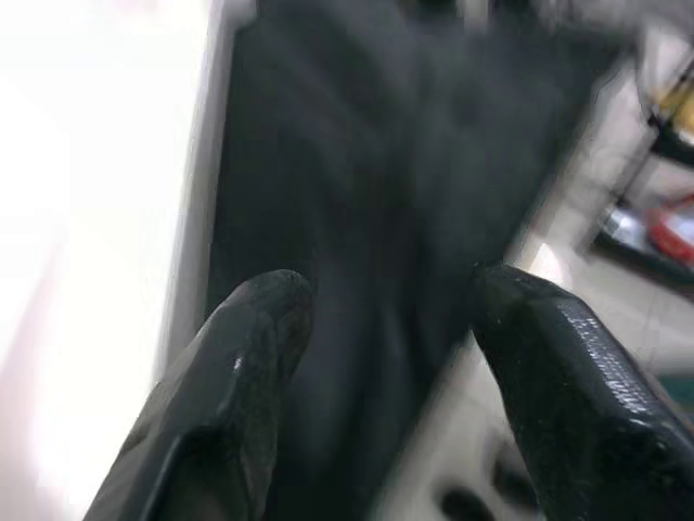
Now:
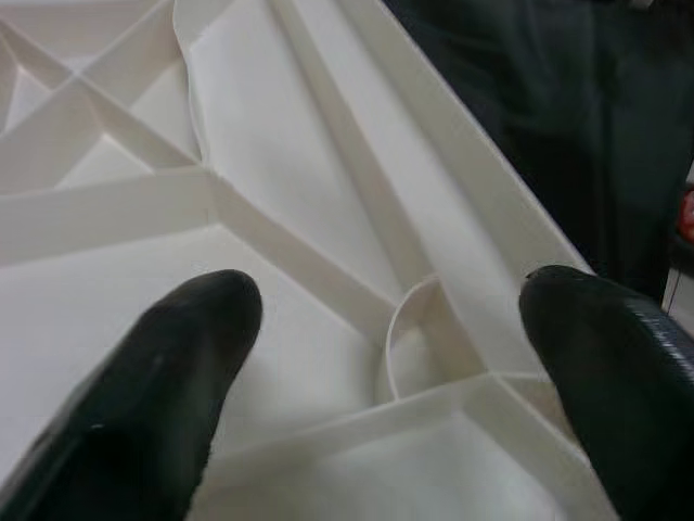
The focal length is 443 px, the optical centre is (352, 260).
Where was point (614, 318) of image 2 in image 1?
on the gripper
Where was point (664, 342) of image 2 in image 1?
on the gripper
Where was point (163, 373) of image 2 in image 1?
on the gripper
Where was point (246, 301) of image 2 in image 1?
on the gripper
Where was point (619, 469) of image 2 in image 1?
on the gripper
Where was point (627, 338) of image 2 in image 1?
on the gripper
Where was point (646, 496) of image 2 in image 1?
on the gripper
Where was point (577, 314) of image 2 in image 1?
on the gripper
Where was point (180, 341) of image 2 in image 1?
on the gripper
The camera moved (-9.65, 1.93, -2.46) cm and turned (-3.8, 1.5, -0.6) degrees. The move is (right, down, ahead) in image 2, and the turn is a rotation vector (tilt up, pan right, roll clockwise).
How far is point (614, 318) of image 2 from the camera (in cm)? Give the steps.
In image 1: it moves with the camera, so can't triangulate
Depth: about 7.0 cm
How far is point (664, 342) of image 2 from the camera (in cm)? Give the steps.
In image 1: it moves with the camera, so can't triangulate
Depth: about 6.2 cm
